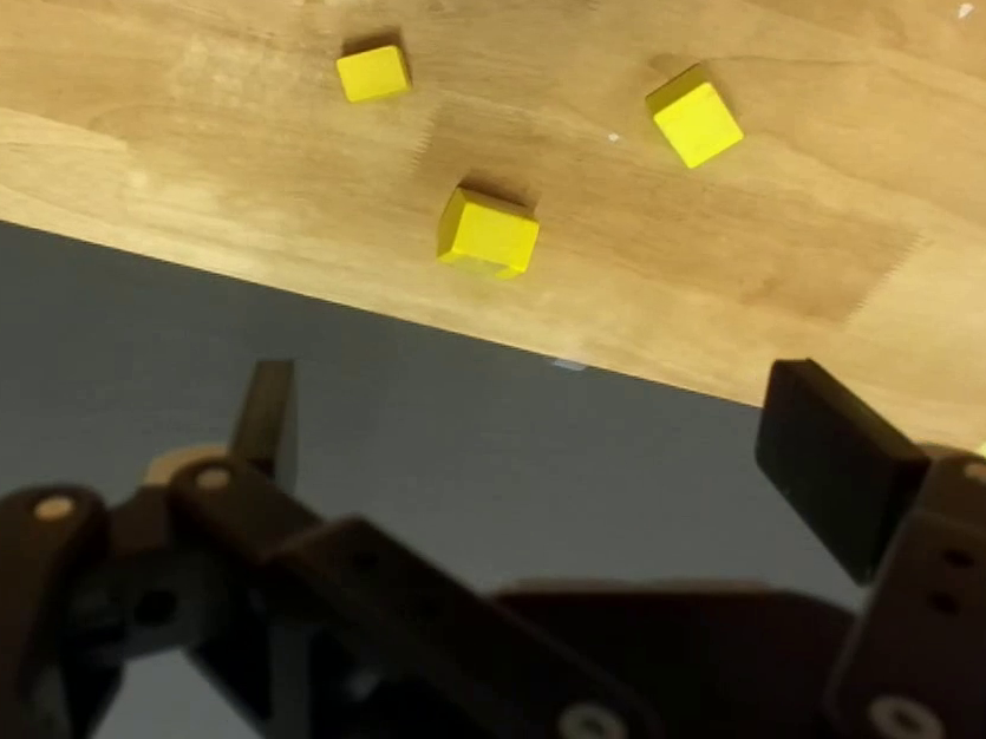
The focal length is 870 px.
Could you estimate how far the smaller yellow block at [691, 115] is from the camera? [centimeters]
About 39.5 cm
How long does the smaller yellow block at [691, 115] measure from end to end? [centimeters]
About 4.1 cm
